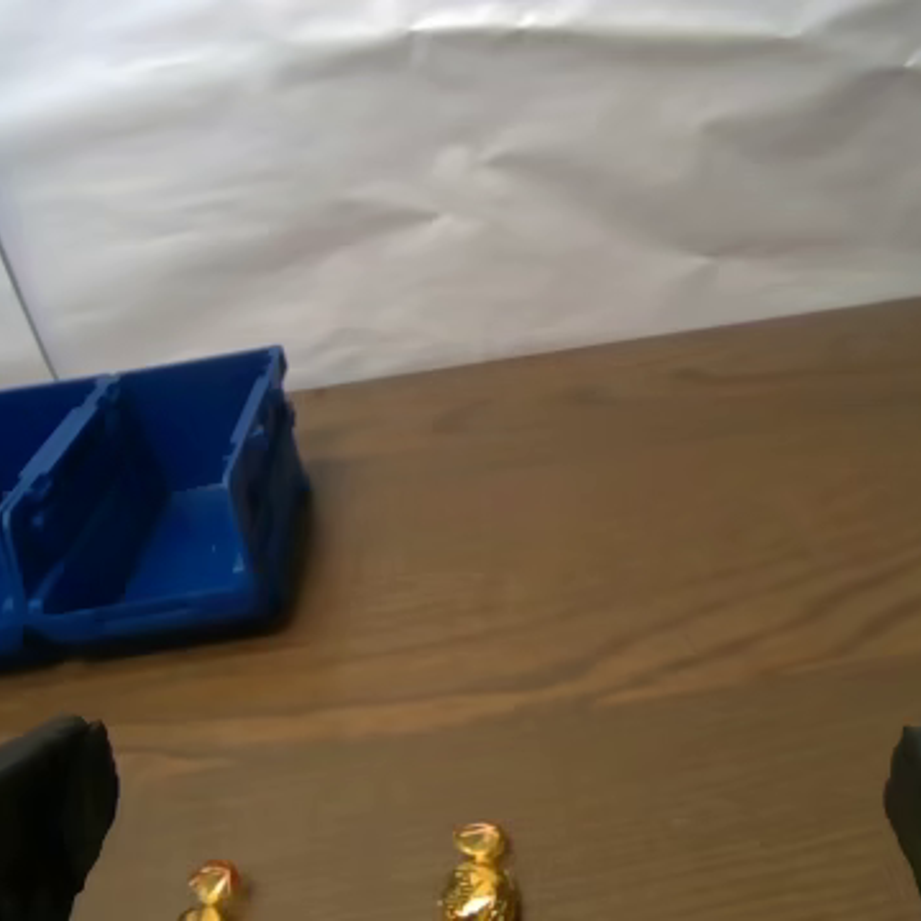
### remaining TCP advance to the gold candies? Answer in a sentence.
The approach-axis offset between the TCP and the gold candies is 9.4 centimeters.

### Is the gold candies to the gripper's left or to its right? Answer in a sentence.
To grasp the gold candies, the jaws have to slide left.

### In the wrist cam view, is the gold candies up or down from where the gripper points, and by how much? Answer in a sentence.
In the gripper's frame, the gold candies sits relative to its pointing line, up or down, at 16.1 centimeters down.

